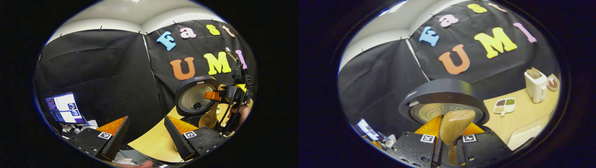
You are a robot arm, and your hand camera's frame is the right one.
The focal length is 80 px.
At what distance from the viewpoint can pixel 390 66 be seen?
825 mm

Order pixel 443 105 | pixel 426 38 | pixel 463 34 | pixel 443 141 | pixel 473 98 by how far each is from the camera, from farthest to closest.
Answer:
pixel 426 38 → pixel 463 34 → pixel 443 105 → pixel 473 98 → pixel 443 141

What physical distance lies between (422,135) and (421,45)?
43.06 inches

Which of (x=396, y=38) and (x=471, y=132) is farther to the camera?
(x=396, y=38)

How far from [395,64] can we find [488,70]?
1183 millimetres

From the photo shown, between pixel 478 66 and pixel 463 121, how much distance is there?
28.41 inches

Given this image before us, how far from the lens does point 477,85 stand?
28.91 inches

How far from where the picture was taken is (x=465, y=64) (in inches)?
28.66

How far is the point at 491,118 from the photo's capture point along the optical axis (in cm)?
39.8

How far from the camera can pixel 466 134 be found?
7.5 centimetres

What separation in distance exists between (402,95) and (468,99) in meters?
1.049

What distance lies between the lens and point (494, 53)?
55.5 cm

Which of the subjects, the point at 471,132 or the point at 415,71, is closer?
the point at 471,132

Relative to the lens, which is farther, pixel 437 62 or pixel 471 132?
pixel 437 62

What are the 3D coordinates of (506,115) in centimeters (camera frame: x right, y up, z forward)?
(36.8, -21.5, 32.5)

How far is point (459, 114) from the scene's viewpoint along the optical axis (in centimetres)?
7.1

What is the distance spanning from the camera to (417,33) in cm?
81.0

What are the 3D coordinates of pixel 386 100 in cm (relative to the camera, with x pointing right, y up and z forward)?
(-79.6, -22.5, 70.7)

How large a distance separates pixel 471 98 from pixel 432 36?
0.993 meters

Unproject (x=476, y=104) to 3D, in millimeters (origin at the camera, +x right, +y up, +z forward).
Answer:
(44, -34, 107)

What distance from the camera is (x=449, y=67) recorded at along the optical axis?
0.794 m

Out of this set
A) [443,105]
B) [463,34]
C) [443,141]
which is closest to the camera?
[443,141]

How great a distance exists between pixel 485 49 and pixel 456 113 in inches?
29.65
